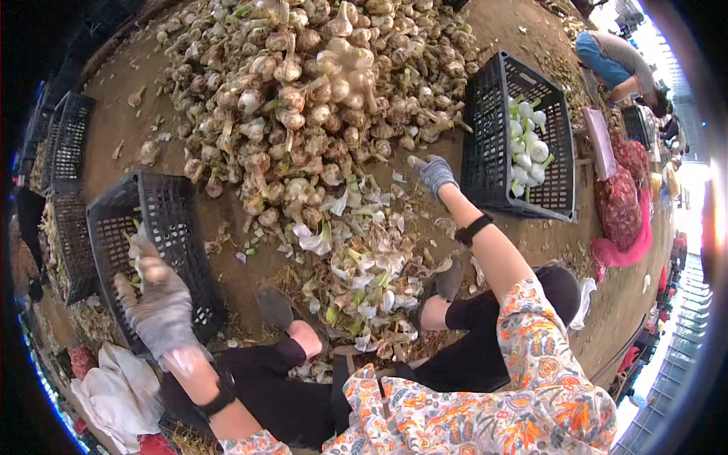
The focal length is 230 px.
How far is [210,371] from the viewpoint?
19.1 cm

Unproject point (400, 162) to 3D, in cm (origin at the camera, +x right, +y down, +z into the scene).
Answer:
(10.4, -18.8, 61.7)

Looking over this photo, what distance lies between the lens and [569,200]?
47.6 centimetres

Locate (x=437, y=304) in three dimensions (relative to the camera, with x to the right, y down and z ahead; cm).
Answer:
(20.3, 20.1, 59.3)

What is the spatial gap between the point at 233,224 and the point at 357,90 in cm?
46.5

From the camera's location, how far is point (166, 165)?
0.516m

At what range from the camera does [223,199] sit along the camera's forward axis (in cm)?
55.8

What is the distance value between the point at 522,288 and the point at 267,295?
1.868 ft

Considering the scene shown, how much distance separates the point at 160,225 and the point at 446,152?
77.2cm

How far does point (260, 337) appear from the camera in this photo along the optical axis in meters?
0.590

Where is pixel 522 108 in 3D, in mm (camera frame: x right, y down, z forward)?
(535, -410, 565)

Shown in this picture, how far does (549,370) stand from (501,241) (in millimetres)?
211

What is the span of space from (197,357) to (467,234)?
16.79 inches

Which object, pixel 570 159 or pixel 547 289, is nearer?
pixel 547 289

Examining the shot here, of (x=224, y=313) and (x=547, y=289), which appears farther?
(x=224, y=313)

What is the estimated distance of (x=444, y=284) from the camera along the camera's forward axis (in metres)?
0.617

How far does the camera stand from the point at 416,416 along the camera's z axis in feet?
0.678

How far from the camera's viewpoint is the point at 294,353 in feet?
1.938

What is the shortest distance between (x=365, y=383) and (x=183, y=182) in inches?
25.29

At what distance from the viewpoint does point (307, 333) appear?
21.20 inches
